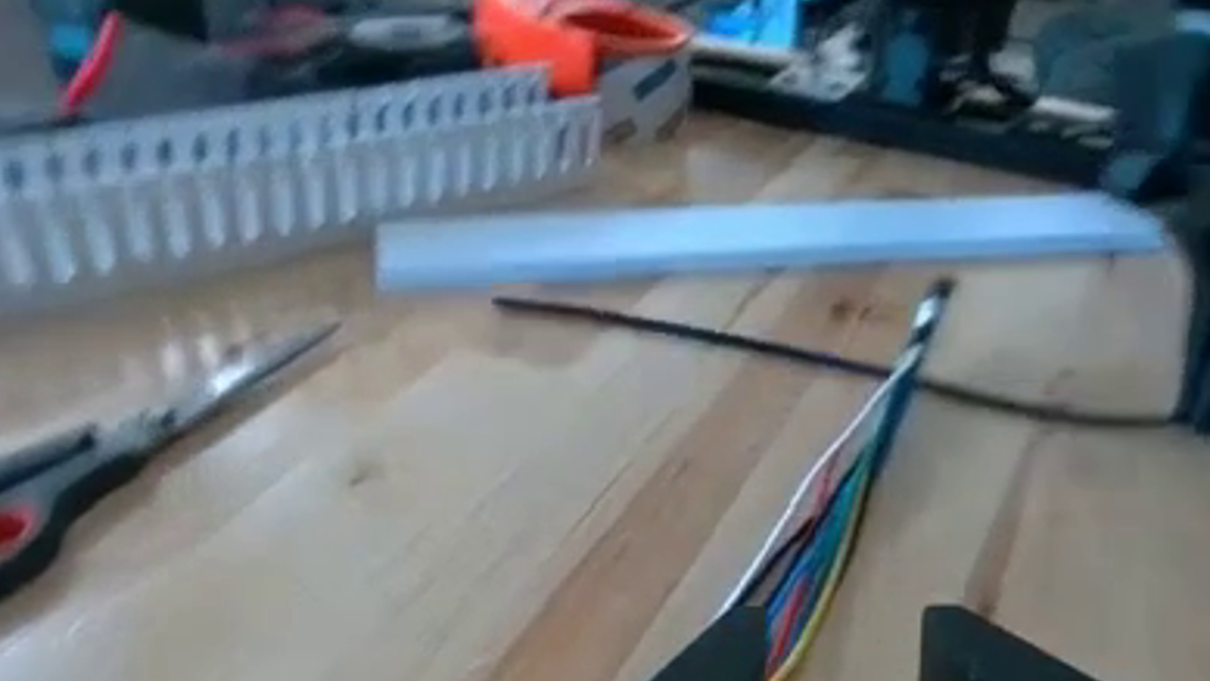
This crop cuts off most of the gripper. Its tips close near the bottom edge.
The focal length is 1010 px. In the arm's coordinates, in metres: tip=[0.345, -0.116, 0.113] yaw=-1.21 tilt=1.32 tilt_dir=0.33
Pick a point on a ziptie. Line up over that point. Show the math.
Ziptie: at (679, 328)
Spot straight below the gripper: below the image
Error right in the image ~ -0.027 m
Error up in the image ~ 0.293 m
Image right, in the arm's axes = (cos(yaw), sin(yaw)) = (cos(-1.21), sin(-1.21)) = (0.353, -0.936)
Image up, in the arm's axes = (-sin(yaw), cos(yaw)) = (0.936, 0.353)
Move = error right * image right + error up * image up = -0.027 * (0.353, -0.936) + 0.293 * (0.936, 0.353) = (0.265, 0.129) m
Goal = tip + move = (0.345, -0.116) + (0.265, 0.129) = (0.610, 0.013) m
Length of the move = sqrt(0.265**2 + 0.129**2) = 0.295 m
Lined up before moving (within 0.02 m)? 0.295 >= 0.02, so no
